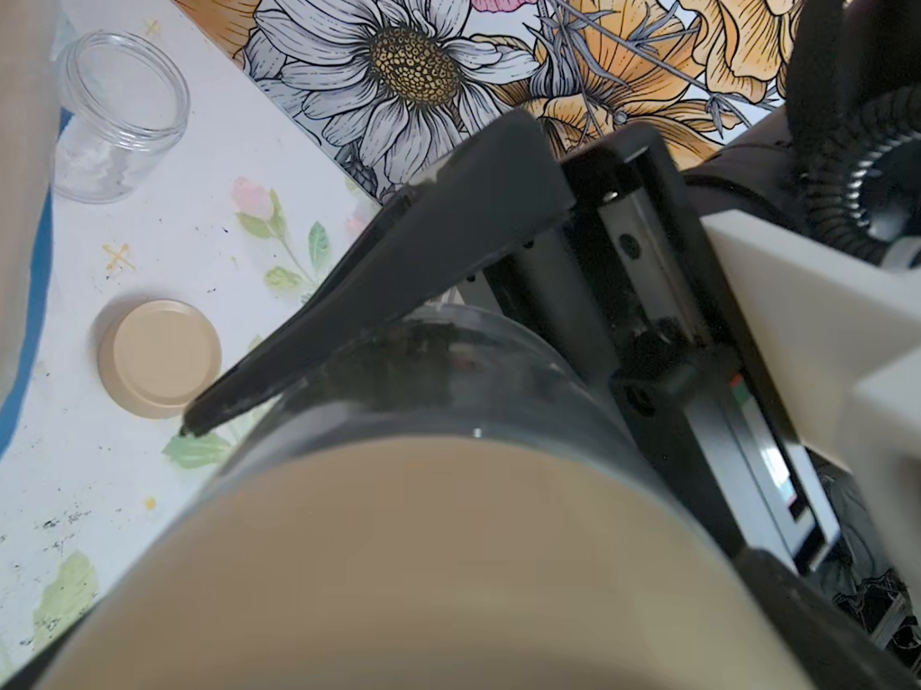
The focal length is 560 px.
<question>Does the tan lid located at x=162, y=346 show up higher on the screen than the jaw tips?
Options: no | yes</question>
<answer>yes</answer>
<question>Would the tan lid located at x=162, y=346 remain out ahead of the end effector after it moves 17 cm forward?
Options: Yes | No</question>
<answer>Yes</answer>
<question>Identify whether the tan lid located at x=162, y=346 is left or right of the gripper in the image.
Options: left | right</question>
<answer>left</answer>
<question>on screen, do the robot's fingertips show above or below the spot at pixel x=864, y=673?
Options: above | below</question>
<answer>above</answer>
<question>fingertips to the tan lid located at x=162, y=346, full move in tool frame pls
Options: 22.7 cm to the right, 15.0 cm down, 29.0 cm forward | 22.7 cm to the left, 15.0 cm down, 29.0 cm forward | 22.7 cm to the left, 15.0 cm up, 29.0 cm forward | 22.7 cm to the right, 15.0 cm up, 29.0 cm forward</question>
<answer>22.7 cm to the left, 15.0 cm down, 29.0 cm forward</answer>
